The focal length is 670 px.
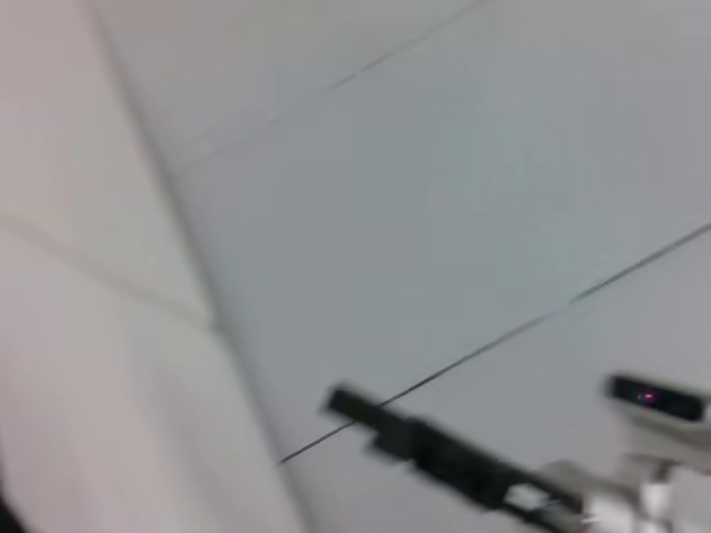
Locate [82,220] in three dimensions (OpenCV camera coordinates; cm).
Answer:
(-20.5, -3.9, 52.7)

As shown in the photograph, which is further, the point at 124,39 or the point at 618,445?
the point at 124,39

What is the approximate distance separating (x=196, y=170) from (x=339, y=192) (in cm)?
18.1

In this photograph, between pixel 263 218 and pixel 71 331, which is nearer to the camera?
pixel 71 331

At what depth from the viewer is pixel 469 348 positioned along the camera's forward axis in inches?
28.17

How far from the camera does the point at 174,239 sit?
2.455 feet

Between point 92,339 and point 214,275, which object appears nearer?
point 92,339

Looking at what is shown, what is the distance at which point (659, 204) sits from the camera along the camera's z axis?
70.2 cm

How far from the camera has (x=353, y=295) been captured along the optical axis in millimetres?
751

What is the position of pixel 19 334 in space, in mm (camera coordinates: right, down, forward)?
(-178, 35, 370)

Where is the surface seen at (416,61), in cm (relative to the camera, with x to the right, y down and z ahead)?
(8.0, -24.4, 79.2)

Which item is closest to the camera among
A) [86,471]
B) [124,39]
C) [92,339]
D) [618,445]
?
[86,471]

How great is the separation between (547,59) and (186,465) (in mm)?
574

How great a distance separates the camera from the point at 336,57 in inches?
32.02

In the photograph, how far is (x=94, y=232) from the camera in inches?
21.18

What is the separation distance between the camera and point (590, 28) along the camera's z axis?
758 millimetres

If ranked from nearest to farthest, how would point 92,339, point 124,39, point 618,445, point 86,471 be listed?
point 86,471 < point 92,339 < point 618,445 < point 124,39

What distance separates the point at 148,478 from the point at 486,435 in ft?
1.25

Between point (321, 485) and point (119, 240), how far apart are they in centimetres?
33.1

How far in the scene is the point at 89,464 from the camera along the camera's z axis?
0.37m

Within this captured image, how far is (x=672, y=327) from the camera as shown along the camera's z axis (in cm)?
67.8

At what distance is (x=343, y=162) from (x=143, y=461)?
44.8 centimetres

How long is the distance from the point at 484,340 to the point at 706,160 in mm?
292
